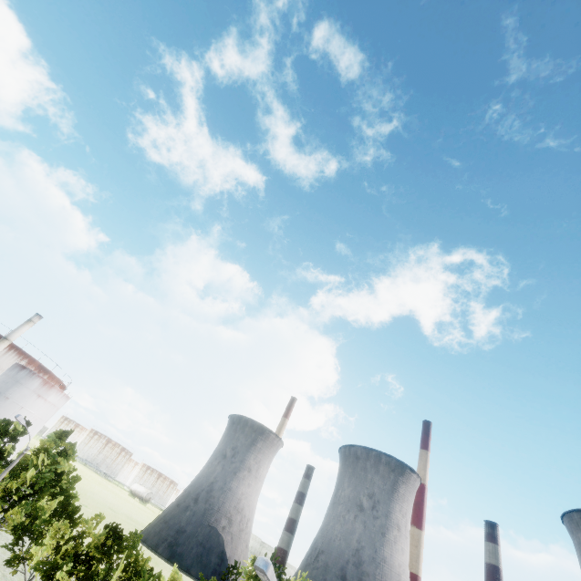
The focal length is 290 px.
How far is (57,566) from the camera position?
19.1m

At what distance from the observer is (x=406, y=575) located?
2724 inches

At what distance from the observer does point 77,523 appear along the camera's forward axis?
68.6 feet

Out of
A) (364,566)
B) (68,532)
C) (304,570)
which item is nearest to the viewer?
(68,532)

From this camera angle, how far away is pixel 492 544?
68.0 metres

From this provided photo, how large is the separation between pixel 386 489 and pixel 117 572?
259ft

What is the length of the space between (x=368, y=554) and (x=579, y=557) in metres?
43.2

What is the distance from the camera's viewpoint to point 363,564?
66446 millimetres

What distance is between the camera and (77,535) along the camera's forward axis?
68.4 feet

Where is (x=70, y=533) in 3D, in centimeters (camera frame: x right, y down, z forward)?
(-1532, 1697, 2037)

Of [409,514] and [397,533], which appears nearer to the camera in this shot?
[397,533]

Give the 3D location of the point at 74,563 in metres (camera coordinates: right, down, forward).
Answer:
(-13.03, 16.50, 17.62)

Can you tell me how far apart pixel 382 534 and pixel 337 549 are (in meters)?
11.5

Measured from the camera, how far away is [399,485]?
260 feet

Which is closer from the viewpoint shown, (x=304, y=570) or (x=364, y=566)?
(x=364, y=566)

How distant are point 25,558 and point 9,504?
7.79 meters

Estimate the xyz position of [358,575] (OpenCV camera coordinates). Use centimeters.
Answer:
(1524, 6337, 6470)

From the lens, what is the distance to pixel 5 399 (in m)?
55.0

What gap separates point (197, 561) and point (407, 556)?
181 feet

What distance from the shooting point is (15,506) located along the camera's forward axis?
22.8 metres

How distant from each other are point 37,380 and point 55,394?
4.36 metres

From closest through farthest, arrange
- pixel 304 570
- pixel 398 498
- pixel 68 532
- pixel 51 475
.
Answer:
pixel 68 532 → pixel 51 475 → pixel 304 570 → pixel 398 498
